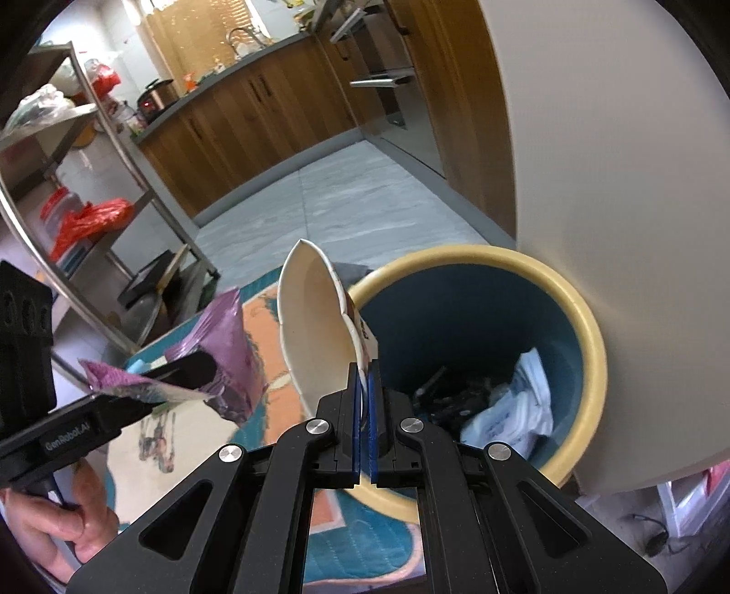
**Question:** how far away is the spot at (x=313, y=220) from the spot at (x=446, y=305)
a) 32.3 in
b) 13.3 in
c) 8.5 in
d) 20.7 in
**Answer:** a

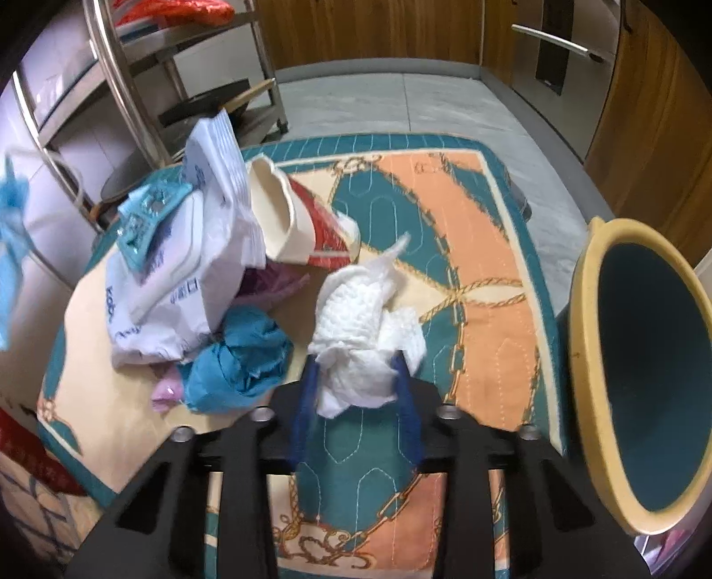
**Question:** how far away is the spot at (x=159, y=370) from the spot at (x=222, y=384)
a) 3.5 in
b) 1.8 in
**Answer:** a

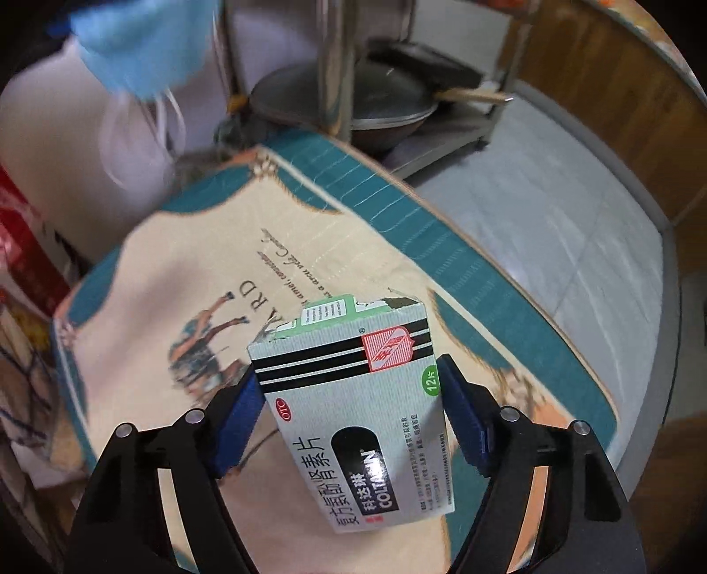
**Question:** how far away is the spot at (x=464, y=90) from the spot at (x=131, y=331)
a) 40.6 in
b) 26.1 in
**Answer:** b

